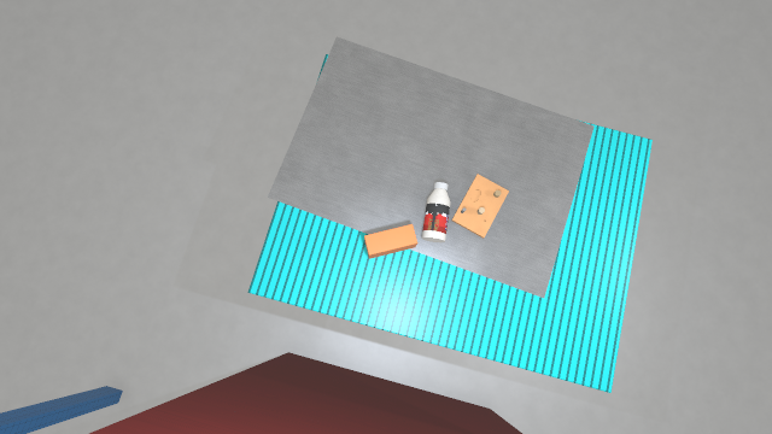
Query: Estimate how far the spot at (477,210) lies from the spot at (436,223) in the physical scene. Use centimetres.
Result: 11
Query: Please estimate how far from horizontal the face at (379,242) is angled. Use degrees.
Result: 0
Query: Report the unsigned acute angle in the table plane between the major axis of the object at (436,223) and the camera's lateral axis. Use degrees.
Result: 81
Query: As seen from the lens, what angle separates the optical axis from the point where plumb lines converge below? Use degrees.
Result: 12
